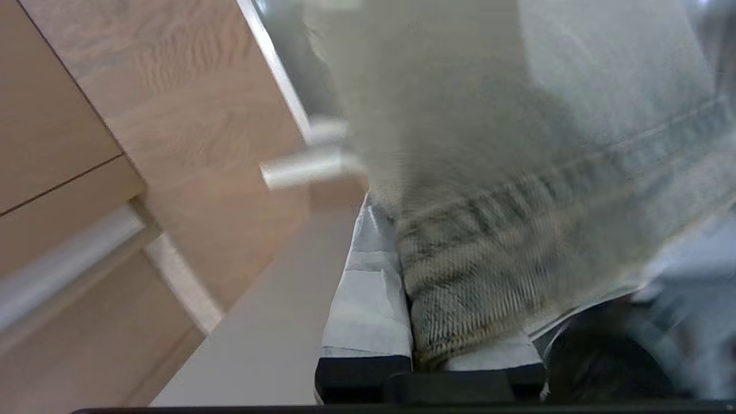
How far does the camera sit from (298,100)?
0.400 metres

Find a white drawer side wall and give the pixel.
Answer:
(276, 69)

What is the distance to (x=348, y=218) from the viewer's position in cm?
115.9
